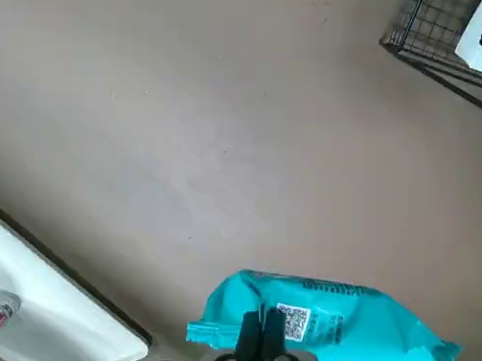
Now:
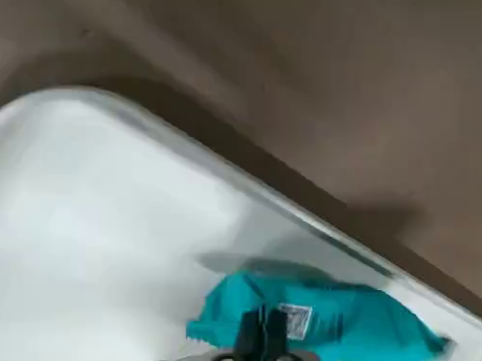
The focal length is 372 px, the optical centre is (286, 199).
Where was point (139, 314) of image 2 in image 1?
[188, 170]
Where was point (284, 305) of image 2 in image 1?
moved
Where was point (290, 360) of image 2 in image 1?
on the gripper
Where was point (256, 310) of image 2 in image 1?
on the gripper
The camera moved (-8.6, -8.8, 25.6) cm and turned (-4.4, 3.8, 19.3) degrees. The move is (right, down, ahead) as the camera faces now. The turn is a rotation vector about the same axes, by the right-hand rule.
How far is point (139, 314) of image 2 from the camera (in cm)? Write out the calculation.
Match in image 1: (188, 170)
Lens distortion: small
With the camera's turn undone = (188, 170) rotated by (4.4, -3.8, -19.3) degrees = (152, 180)
Shift in y = 180 - 314 = -134 px
Pixels from centre = 180 - 199 = -19 px
Depth = (focal length × move down - pixels from centre × move ahead) / shift = (372 × (-8.8) - (-19) × 25.6) / (-134) = (-3273.6 - (-486.4)) / (-134) = -2787.2 / (-134) = 20.8 cm
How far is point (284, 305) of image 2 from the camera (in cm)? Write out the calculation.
Match in image 1: it moved, so can't triangulate
Estimated depth ≈ 16.2 cm
